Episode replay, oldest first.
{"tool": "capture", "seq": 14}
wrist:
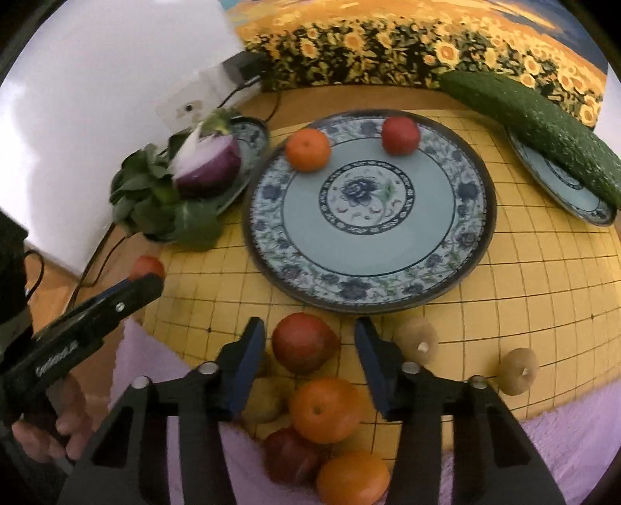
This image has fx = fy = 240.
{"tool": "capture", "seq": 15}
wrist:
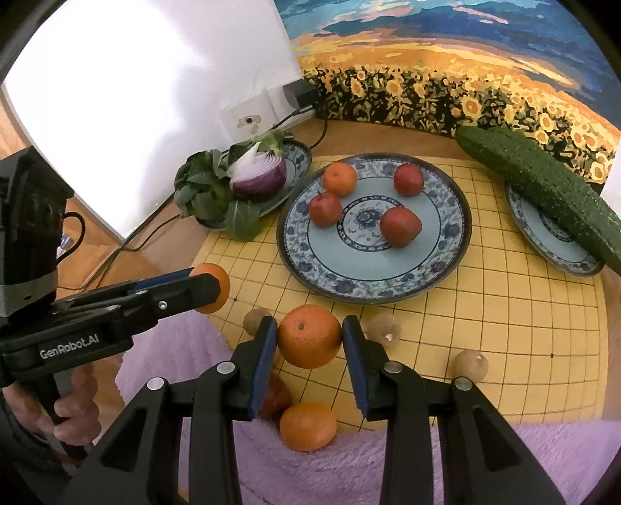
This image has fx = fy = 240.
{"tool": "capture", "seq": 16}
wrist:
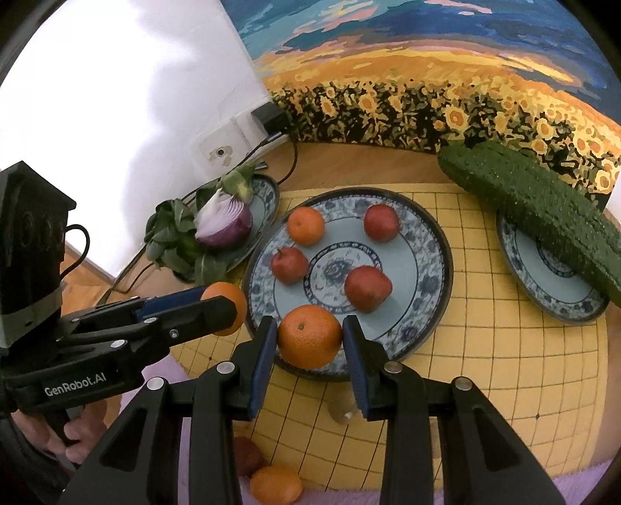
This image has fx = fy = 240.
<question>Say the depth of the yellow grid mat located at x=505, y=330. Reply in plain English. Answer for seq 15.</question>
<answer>Roughly 5.0 inches from the viewpoint.</answer>
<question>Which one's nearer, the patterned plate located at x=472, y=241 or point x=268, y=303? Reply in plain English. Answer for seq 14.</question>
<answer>The patterned plate located at x=472, y=241 is nearer.</answer>
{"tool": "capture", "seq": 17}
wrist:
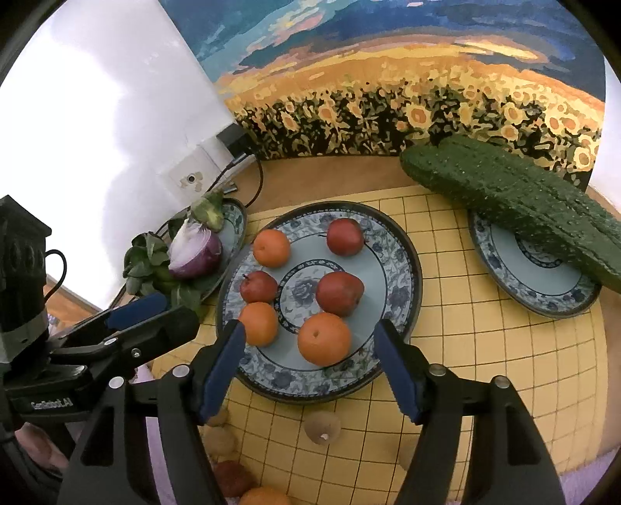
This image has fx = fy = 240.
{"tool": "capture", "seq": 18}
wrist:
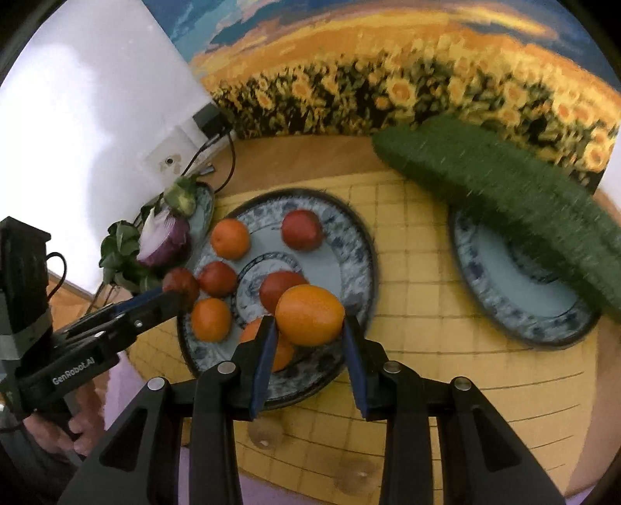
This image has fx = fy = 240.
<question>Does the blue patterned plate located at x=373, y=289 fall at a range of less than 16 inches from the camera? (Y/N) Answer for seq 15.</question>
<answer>Y.</answer>
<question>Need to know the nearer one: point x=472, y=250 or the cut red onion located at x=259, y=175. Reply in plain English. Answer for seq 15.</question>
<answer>Point x=472, y=250 is nearer the lens.</answer>
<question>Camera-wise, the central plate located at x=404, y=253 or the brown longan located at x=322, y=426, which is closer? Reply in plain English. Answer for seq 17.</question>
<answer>The brown longan sits closer.</answer>
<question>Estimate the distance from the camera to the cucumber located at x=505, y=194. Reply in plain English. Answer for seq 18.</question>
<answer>3.7 inches, roughly.</answer>
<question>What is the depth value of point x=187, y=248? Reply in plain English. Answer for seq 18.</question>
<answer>About 9.2 inches from the camera.</answer>
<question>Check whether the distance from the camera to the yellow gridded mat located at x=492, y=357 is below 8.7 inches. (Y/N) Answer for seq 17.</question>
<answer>Y.</answer>
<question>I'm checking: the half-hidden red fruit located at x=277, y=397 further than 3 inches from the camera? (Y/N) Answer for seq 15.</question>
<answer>Y.</answer>
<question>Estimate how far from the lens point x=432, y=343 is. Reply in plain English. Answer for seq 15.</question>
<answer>Roughly 5.7 inches.</answer>
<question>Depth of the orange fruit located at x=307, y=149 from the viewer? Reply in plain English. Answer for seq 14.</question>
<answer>I'd say 6.3 inches.</answer>
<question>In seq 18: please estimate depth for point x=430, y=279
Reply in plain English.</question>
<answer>Maybe 5.6 inches.</answer>
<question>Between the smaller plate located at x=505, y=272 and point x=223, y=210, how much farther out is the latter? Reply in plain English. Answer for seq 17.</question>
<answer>by 6.9 inches</answer>
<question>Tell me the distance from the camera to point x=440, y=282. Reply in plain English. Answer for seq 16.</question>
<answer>Somewhere near 5.9 inches.</answer>
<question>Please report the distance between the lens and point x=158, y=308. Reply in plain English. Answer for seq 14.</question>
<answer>Maybe 7.2 inches.</answer>
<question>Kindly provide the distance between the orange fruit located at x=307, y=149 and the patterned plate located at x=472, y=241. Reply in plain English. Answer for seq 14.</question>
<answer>Looks like 4.9 inches.</answer>
